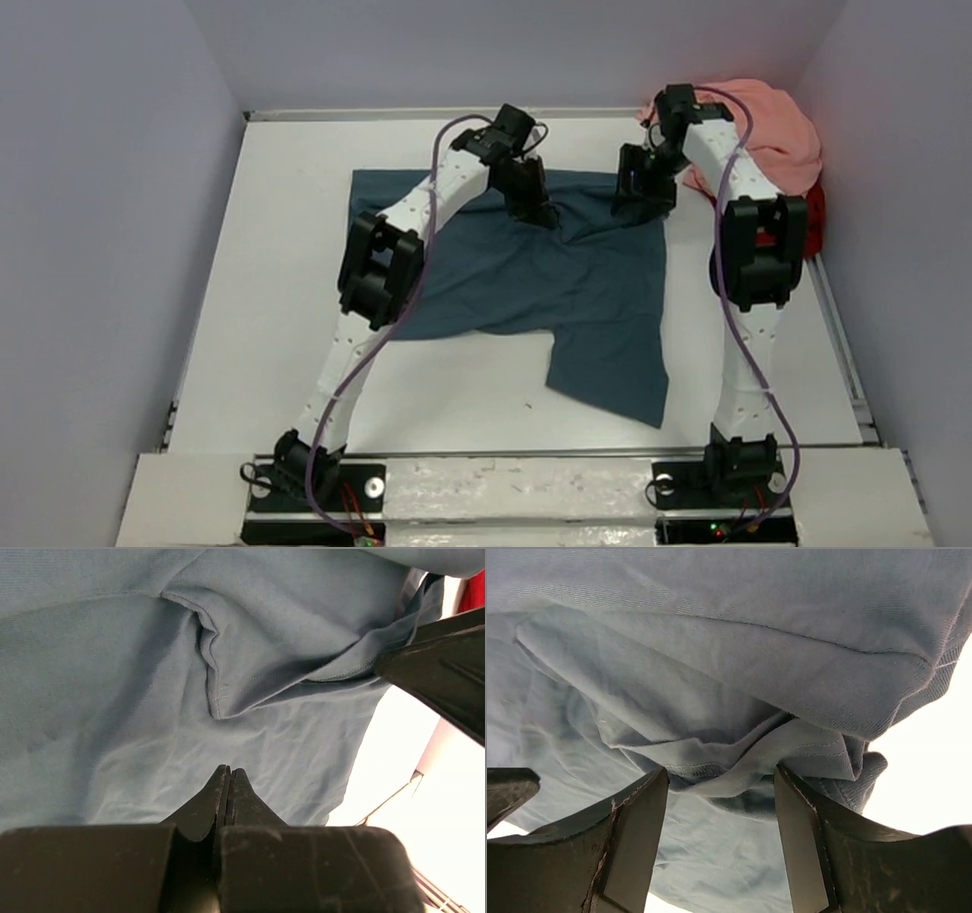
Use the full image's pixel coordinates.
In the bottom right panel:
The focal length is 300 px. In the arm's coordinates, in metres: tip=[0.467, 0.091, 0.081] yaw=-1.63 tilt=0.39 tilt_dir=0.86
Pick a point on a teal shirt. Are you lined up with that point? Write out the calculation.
Teal shirt: pixel (714, 647)
Where the gripper would land: (720, 772)
Offset right in the picture ≈ -0.006 m
Offset up in the picture ≈ 0.057 m
Picture right, in the arm's axes = (cos(yaw), sin(yaw)) = (cos(-1.63), sin(-1.63)) = (-0.059, -0.998)
Picture up, in the arm's axes = (-sin(yaw), cos(yaw)) = (0.998, -0.059)
Move = offset right · picture right + offset up · picture up = -0.006 · (-0.059, -0.998) + 0.057 · (0.998, -0.059) = (0.057, 0.003) m
Goal = tip + move = (0.467, 0.091) + (0.057, 0.003) = (0.524, 0.094) m
Distance to move = √(0.057² + 0.003²) = 0.057 m
Lined up (within 0.02 m)? 0.057 ≥ 0.02, so no
